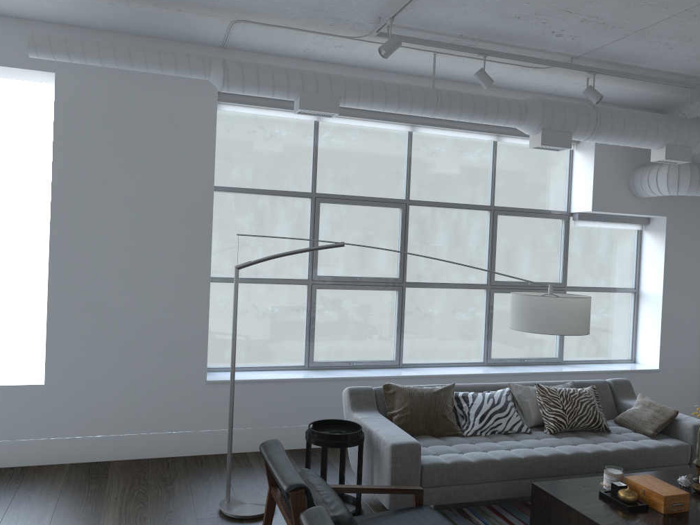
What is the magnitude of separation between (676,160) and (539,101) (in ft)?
4.95

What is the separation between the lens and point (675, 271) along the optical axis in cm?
636

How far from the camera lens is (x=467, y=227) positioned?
24622 millimetres

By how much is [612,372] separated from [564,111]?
2733mm

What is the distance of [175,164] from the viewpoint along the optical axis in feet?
15.6

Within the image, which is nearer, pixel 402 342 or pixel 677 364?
pixel 402 342

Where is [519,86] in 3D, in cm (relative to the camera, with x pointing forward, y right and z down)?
(557, 154, -160)

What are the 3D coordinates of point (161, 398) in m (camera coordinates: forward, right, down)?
(4.78, -1.47, 1.06)

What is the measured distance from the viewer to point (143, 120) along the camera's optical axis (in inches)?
185

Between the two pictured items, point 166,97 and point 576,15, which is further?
point 166,97

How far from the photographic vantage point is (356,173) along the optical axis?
22.4m

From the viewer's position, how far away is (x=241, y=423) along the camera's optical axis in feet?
16.4

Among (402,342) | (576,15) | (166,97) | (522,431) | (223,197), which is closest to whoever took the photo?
(576,15)

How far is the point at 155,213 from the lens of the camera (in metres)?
4.73

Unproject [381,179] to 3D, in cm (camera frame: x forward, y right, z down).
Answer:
(2298, 117, -311)

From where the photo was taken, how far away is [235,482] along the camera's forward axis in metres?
4.34

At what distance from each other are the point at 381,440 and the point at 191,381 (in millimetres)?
1816

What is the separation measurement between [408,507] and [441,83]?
3647mm

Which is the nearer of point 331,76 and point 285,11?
point 285,11

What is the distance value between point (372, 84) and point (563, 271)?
3045 mm

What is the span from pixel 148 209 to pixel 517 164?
76.8ft

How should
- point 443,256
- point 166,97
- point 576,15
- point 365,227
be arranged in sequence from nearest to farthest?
1. point 576,15
2. point 166,97
3. point 365,227
4. point 443,256

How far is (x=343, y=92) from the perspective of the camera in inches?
175
